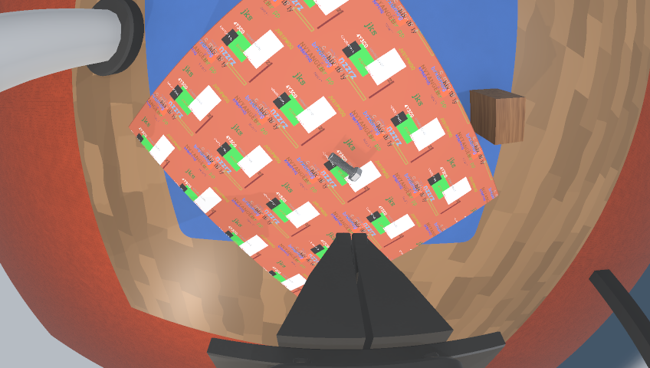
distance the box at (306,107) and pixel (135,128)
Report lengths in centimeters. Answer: 13.7 centimeters.
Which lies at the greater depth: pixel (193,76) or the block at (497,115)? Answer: The block at (497,115).
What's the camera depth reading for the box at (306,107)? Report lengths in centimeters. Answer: 16.7 centimeters.
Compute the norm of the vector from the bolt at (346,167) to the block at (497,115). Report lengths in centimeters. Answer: 14.5 centimeters.
